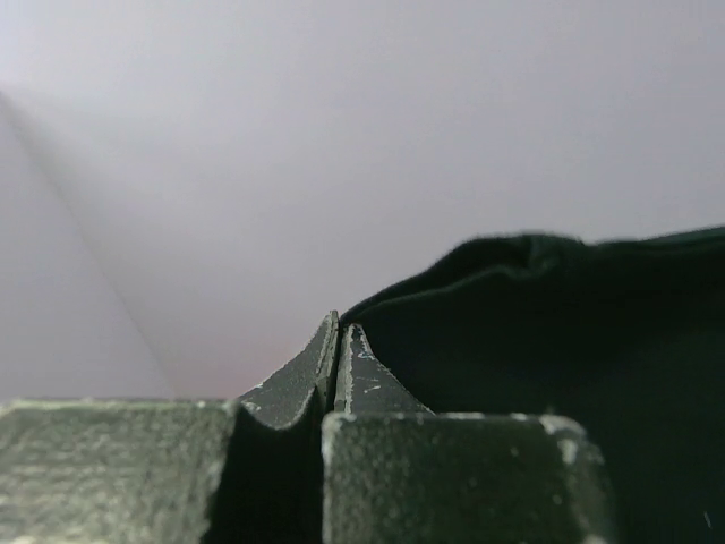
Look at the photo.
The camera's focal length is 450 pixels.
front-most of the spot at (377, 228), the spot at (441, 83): the spot at (441, 83)
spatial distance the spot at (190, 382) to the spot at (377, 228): 41.2 centimeters
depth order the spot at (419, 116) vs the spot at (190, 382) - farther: the spot at (190, 382)
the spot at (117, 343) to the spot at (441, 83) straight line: 55.3 centimeters
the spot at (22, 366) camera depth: 48.1 centimeters
